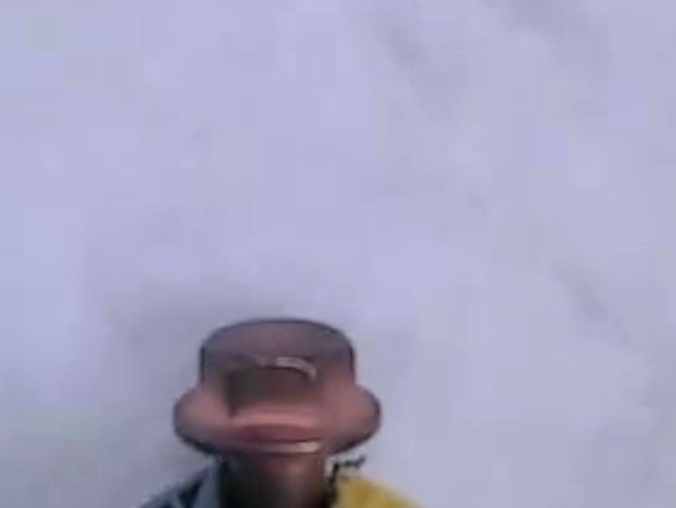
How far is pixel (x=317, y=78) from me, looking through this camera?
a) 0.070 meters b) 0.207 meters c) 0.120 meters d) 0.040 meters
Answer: c) 0.120 meters
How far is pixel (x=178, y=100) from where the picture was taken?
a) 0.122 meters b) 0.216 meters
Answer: a) 0.122 meters
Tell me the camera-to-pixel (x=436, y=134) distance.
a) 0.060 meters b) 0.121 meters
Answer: b) 0.121 meters
